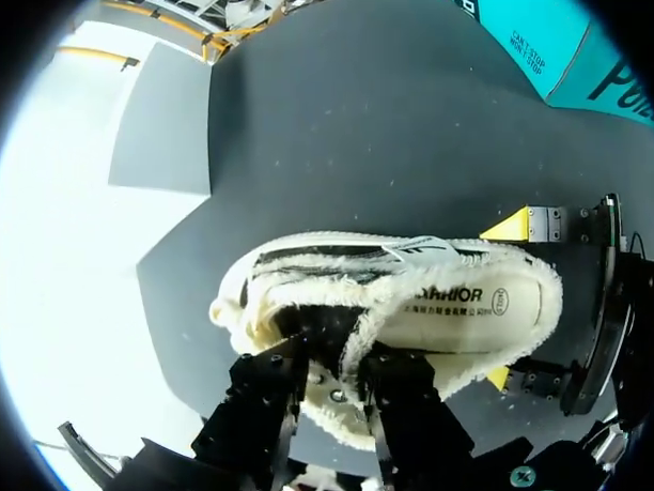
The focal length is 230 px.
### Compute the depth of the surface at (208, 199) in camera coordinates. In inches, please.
10.4 in

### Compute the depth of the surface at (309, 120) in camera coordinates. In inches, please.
7.8 in

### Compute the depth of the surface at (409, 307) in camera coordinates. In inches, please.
5.0 in

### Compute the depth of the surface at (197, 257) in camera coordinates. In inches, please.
11.0 in

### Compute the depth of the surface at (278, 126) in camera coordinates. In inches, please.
8.4 in

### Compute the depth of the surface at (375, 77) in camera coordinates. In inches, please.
6.6 in

